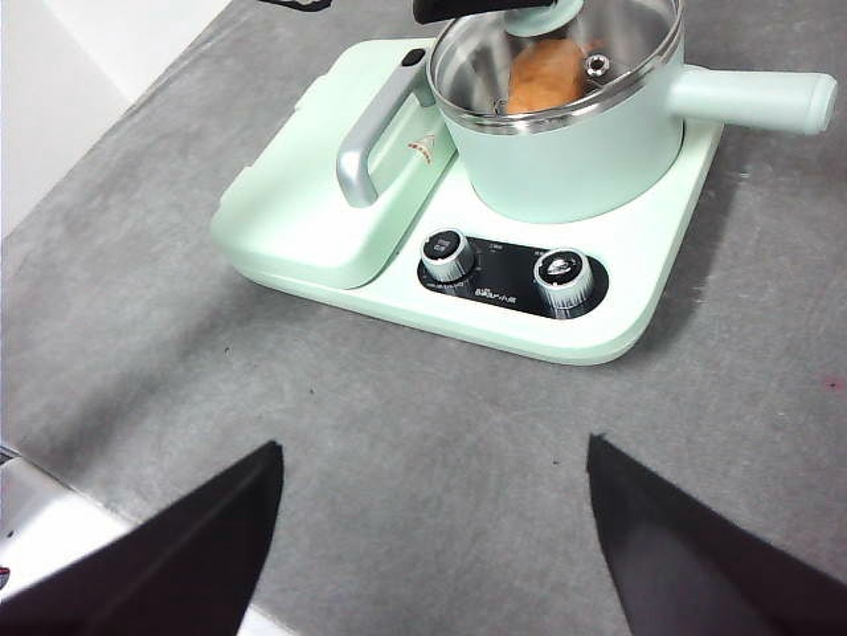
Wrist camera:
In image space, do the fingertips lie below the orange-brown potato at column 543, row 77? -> Yep
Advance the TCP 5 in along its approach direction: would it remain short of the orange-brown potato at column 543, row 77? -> Yep
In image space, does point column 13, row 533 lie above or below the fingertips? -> Below
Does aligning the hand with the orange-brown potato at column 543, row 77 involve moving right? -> Yep
